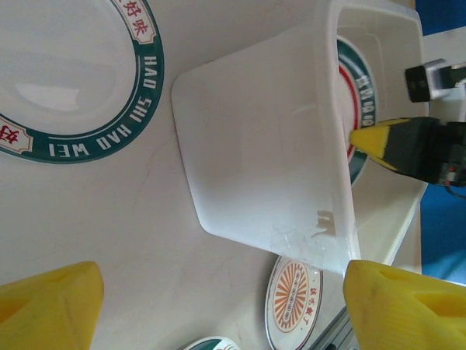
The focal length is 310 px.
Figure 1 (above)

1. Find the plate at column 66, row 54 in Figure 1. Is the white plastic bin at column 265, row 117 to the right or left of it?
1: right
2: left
1: right
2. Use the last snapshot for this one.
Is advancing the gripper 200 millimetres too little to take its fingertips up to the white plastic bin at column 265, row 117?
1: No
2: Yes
1: No
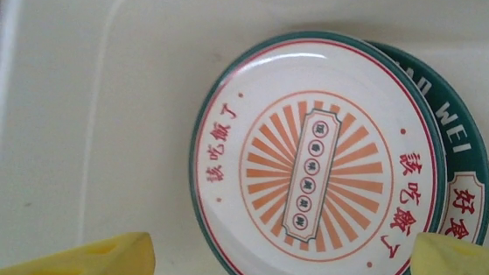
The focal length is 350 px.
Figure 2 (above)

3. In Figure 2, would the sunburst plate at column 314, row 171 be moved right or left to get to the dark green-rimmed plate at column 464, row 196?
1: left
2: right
2: right
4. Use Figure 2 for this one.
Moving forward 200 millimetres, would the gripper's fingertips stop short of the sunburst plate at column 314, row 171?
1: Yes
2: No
2: No
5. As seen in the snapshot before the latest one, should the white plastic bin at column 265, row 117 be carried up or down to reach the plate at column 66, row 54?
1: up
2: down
1: up
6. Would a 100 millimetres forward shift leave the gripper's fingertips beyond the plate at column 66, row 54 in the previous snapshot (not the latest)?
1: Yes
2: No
2: No
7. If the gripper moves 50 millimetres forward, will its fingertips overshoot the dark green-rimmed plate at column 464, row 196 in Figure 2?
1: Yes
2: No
2: No
